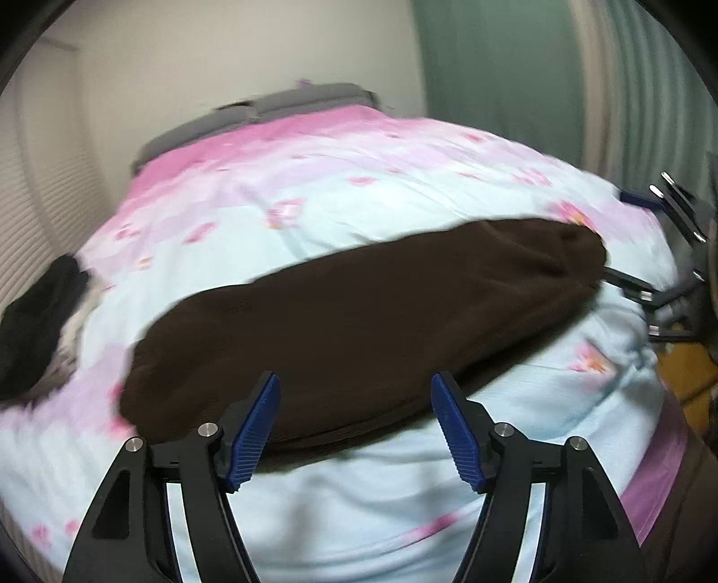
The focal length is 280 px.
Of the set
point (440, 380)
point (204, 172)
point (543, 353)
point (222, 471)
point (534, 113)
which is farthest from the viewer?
point (534, 113)

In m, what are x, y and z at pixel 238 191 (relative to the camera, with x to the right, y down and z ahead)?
(-0.263, -0.255, 0.547)

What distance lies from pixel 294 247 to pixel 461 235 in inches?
8.61

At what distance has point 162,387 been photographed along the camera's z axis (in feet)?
0.557

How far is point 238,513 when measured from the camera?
13.5cm

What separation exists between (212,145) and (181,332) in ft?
4.906

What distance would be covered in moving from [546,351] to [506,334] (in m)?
0.058

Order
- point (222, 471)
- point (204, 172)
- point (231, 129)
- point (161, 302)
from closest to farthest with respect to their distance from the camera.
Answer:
point (222, 471), point (161, 302), point (204, 172), point (231, 129)

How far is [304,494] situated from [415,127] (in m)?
1.221

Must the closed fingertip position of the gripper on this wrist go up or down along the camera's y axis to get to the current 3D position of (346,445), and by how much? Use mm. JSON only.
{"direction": "down", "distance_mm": 61}

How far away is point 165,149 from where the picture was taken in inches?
52.69

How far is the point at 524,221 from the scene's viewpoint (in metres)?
0.278

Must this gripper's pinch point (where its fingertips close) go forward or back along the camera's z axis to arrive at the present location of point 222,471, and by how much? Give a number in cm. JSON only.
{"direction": "back", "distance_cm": 7.2}

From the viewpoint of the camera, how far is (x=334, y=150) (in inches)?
27.55

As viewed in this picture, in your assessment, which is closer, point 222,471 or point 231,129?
point 222,471

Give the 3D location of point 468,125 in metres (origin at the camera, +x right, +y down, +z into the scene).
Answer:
(0.881, -1.388, 1.676)

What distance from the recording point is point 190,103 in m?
1.417

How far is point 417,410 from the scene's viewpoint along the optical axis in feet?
0.557

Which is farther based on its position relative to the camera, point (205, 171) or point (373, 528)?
point (205, 171)

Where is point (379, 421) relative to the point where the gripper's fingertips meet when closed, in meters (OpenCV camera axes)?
(0.016, 0.040, 0.034)

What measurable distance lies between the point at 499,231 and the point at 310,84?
227.8 centimetres

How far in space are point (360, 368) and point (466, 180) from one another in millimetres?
476

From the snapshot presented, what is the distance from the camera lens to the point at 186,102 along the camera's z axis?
1.391 metres

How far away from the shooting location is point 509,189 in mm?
436

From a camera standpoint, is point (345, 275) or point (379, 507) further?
point (345, 275)

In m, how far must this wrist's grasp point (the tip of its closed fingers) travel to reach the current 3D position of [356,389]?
0.047

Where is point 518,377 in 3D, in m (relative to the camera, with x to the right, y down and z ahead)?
(0.127, 0.057, 0.182)
